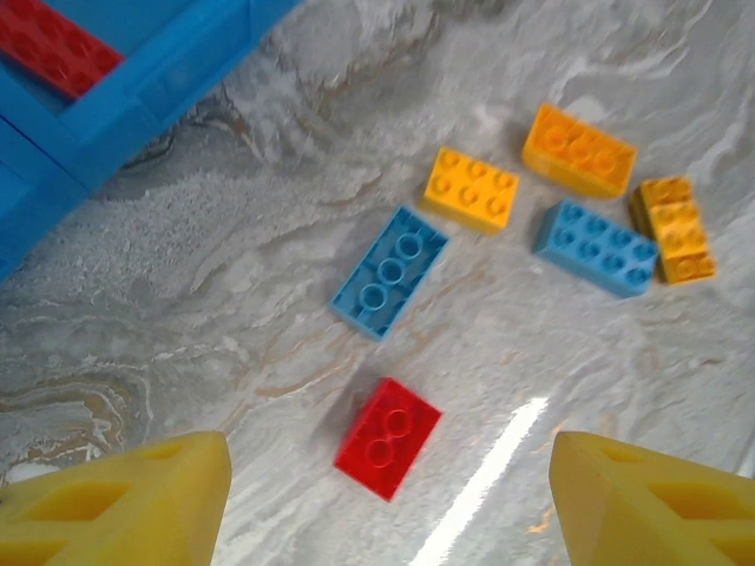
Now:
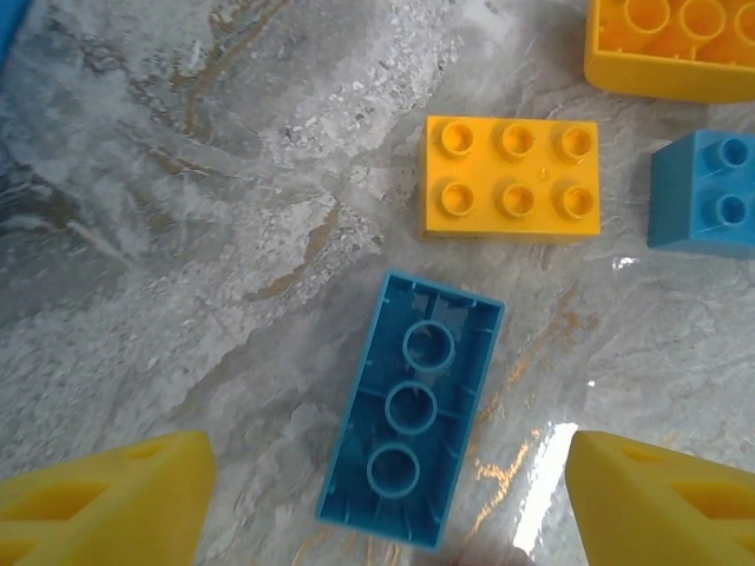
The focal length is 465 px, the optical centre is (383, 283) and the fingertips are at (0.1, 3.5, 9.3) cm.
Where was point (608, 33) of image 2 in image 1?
[535, 140]
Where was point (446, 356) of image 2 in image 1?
[416, 253]
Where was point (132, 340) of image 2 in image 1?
[253, 202]
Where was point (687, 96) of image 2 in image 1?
[568, 185]
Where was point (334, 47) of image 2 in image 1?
[404, 101]
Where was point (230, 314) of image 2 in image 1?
[308, 208]
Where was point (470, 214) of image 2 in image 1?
[446, 194]
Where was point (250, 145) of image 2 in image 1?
[347, 132]
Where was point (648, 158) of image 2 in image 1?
[542, 211]
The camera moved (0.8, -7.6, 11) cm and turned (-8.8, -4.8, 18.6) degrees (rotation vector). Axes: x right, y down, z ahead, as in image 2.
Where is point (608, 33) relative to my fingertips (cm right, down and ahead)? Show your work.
Same point in image 1: (535, 140)
Lens distortion: small
Corrected for the turn = (535, 140) rotated by (8.8, 4.8, -18.6) degrees = (519, 0)
Shift in x = 519 - 608 = -89 px
Pixels from centre = 519 - 383 = 136 px
Depth = (focal length * move right - pixels from centre * move ahead) / shift = (465 * 0.8 - 136 * 11) / (-89) = (372 - 1496) / (-89) = -1124 / (-89) = 12.6 cm
Right of the camera = (x - centre x) * depth / focal length = (608 - 383) * 12.6 / 465 = 6.1 cm
Down from the camera = (y - centre y) * depth / focal length = (33 - 283) * 12.6 / 465 = -6.8 cm
From the fingertips = (right, down, depth) - fingertips = (6.1, -6.8, 12.6) - (0.1, 3.5, 9.3) = (6.0, -10.3, 3.3) cm
Is that point where the fingertips would close? no
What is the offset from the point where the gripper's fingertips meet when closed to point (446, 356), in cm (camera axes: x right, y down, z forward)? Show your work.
Same point in image 1: (416, 253)
Lens distortion: small
Corrected for the turn = (416, 253) rotated by (8.8, 4.8, -18.6) degrees = (433, 165)
Shift in y = 165 - 356 = -191 px
Pixels from centre = 165 - 283 = -118 px
Depth = (focal length * move down - pixels from centre * move ahead) / shift = (465 * (-7.6) - (-118) * 11) / (-191) = (-3534 - (-1298)) / (-191) = -2236 / (-191) = 11.7 cm
Right of the camera = (x - centre x) * depth / focal length = (446 - 383) * 11.7 / 465 = 1.6 cm
Down from the camera = (y - centre y) * depth / focal length = (356 - 283) * 11.7 / 465 = 1.8 cm
From the fingertips = (right, down, depth) - fingertips = (1.6, 1.8, 11.7) - (0.1, 3.5, 9.3) = (1.5, -1.7, 2.4) cm
Is that point where the fingertips would close? no
